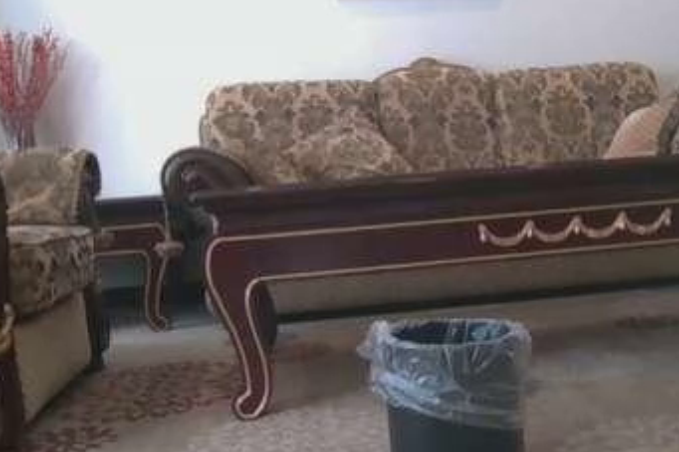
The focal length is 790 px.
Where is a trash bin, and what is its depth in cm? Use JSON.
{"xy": [449, 379], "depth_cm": 113.8}
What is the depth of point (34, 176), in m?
2.20
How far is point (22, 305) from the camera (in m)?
1.68
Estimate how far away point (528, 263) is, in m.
2.90
